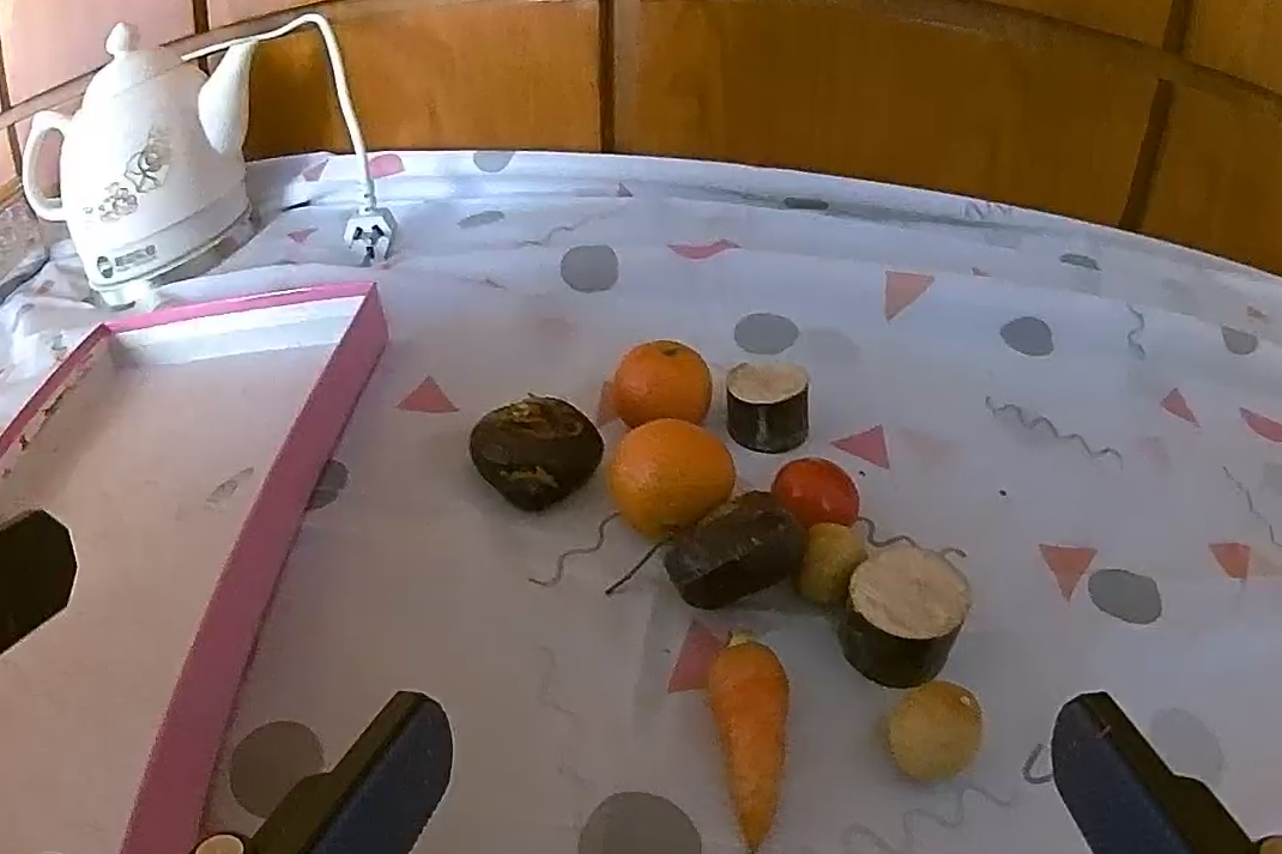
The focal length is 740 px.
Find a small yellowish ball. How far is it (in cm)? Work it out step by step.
Pixel: (828, 563)
Opposite edges: (824, 602), (841, 526)
Size in the image = sqrt((841 - 824)^2 + (602 - 526)^2) = 78 px
True size: about 2.4 cm
Depth = focal length * true size / size in the image = 740 * 2.4 / 78 = 22.8 cm
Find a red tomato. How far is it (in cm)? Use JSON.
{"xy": [817, 491], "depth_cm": 24.5}
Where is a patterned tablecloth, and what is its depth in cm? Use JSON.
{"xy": [1187, 480], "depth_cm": 29.6}
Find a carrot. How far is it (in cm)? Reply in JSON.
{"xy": [753, 733], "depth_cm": 18.0}
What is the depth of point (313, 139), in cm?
47.8
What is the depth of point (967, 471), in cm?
28.9
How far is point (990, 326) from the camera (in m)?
0.363
